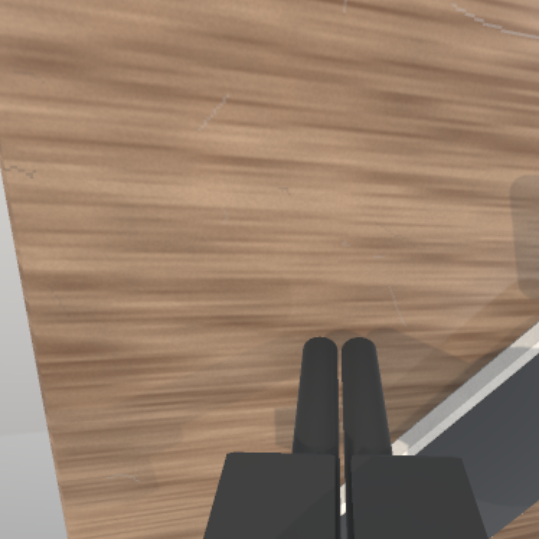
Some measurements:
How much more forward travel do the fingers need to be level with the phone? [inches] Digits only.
0.5

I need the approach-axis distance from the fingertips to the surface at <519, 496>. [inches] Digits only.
0.5

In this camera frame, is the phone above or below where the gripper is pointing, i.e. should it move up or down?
down

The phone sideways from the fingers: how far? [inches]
right 2.6

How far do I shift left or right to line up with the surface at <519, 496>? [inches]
right 2.8

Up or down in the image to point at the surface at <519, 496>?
down

